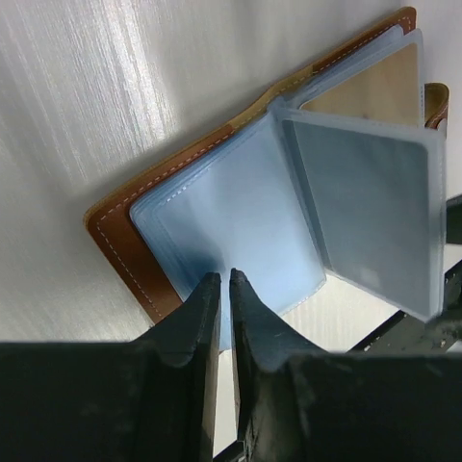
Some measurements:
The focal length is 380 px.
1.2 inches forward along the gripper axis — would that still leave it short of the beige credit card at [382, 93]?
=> yep
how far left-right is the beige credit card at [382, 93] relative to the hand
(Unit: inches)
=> It comes to 2.5 inches right.
